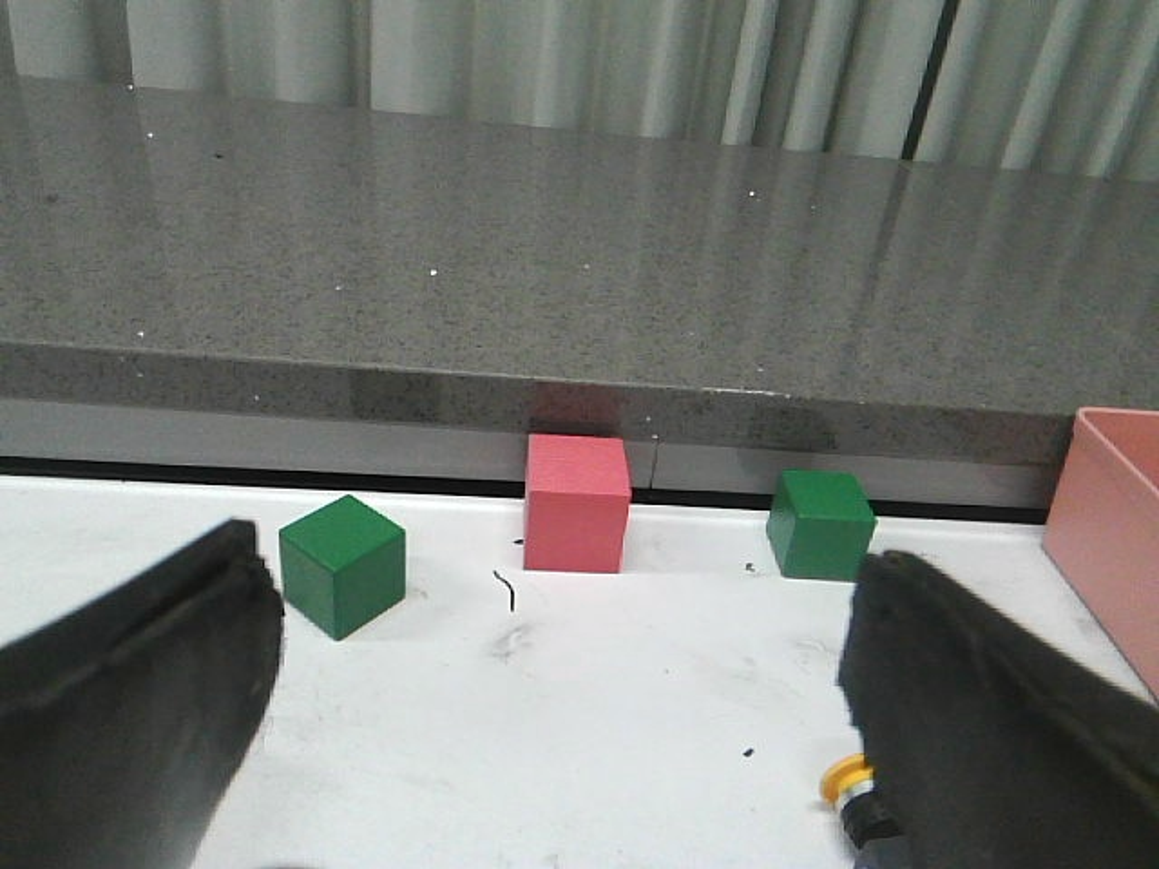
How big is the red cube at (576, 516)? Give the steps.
Actual span ≈ 8.1 cm
Endpoints: (575, 571), (578, 437)
Span in the image = sqrt((578 - 575)^2 + (571 - 437)^2) = 134 px
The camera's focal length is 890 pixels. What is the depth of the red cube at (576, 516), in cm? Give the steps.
Distance from the camera = focal length * actual span / span in the image = 890 * 8.1 / 134 = 53.8 cm
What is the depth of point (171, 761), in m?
0.083
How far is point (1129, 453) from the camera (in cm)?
57.3
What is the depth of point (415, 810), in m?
0.396
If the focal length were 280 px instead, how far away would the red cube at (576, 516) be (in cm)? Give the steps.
Distance from the camera = focal length * actual span / span in the image = 280 * 8.1 / 134 = 16.9 cm
